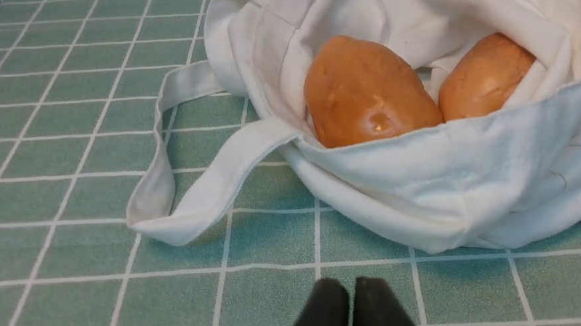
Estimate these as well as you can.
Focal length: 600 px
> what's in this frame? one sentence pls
A white cloth bag with a strap lies open on a green tiled surface with two brown, bread-like items inside, and dark gripper tips show at the bottom edge.
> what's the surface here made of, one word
Tile
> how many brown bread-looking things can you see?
Two
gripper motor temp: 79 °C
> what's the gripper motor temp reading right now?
79 °C
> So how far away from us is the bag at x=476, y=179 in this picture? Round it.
26 cm
